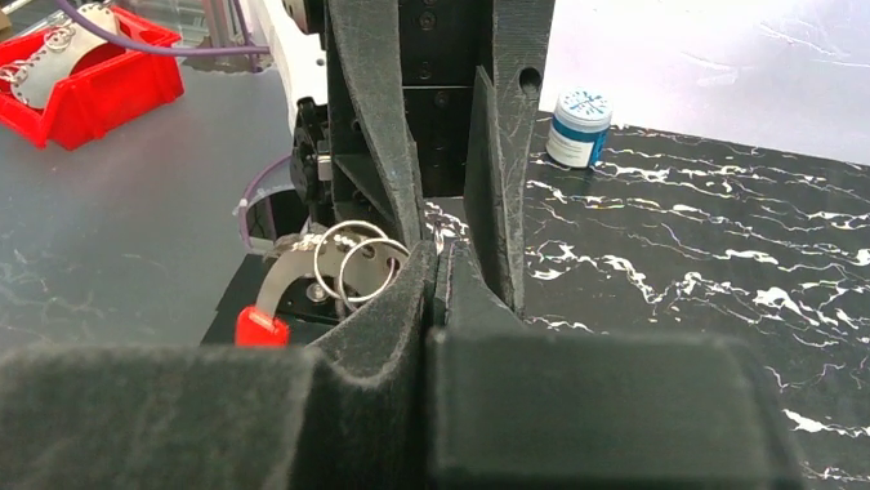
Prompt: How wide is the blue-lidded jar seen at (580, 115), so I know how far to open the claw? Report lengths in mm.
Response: Best guess: 61 millimetres.

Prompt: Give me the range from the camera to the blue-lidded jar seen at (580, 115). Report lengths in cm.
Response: 60.9 centimetres or so.

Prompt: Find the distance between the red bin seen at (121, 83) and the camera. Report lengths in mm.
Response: The camera is 605 millimetres from the red bin seen at (121, 83).

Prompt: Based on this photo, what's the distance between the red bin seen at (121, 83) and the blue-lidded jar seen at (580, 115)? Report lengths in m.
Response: Best guess: 0.502 metres.

